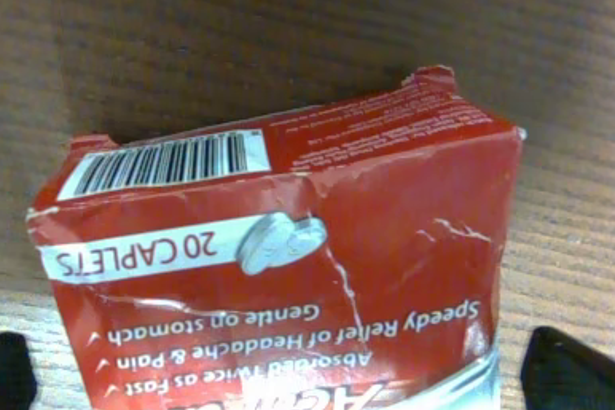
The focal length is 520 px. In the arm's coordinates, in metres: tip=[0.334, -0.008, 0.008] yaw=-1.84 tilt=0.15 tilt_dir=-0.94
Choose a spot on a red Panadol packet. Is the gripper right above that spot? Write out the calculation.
Red Panadol packet: pixel (270, 246)
Where the gripper would land: (259, 356)
Offset right in the picture ≈ 0.000 m
Offset up in the picture ≈ 0.030 m
Picture right, in the arm's axes = (cos(yaw), sin(yaw)) = (cos(-1.84), sin(-1.84)) = (-0.266, -0.964)
Picture up, in the arm's axes = (-sin(yaw), cos(yaw)) = (0.964, -0.266)
Move = offset right × picture right + offset up × picture up = 0.000 × (-0.266, -0.964) + 0.030 × (0.964, -0.266) = (0.029, -0.008) m
New position = tip + move = (0.334, -0.008) + (0.029, -0.008) = (0.363, -0.016) m
Length of the move = √(0.029² + (-0.008)²) = 0.030 m
Lined up (within 0.02 m)? 0.030 ≥ 0.02, so no
